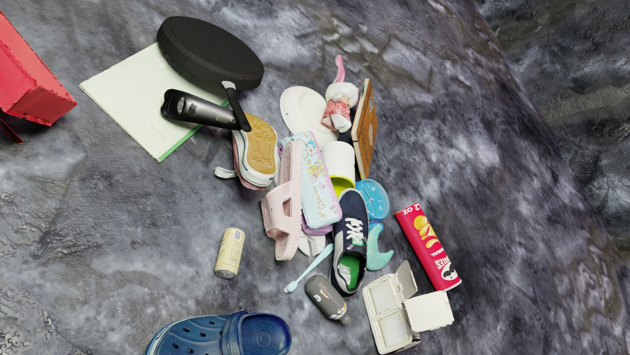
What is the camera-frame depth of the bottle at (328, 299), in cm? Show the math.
Opposite edges: (309, 278), (348, 324)
Physical size across the line of sight ≈ 11.5 cm
Apparent size = √((348 − 309)² + (324 − 278)²) = 60 px
Focal length ≈ 450 px
Depth = focal length × physical size ÷ apparent size = 450 × 11.5 ÷ 60 = 86.2 cm
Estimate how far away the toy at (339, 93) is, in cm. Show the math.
Opposite edges: (341, 56), (322, 124)
Physical size across the line of sight ≈ 17.3 cm
Apparent size = √((341 − 322)² + (124 − 56)²) = 71 px
Depth = focal length × physical size ÷ apparent size = 450 × 17.3 ÷ 71 = 109.6 cm
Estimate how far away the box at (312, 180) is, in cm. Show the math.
Opposite edges: (298, 133), (325, 227)
Physical size across the line of sight ≈ 20.1 cm
Apparent size = √((325 − 298)² + (227 − 133)²) = 98 px
Depth = focal length × physical size ÷ apparent size = 450 × 20.1 ÷ 98 = 92.3 cm
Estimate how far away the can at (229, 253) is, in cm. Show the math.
Opposite edges: (236, 227), (224, 278)
Physical size across the line of sight ≈ 8.9 cm
Apparent size = √((236 − 224)² + (278 − 227)²) = 52 px
Depth = focal length × physical size ÷ apparent size = 450 × 8.9 ÷ 52 = 77.0 cm
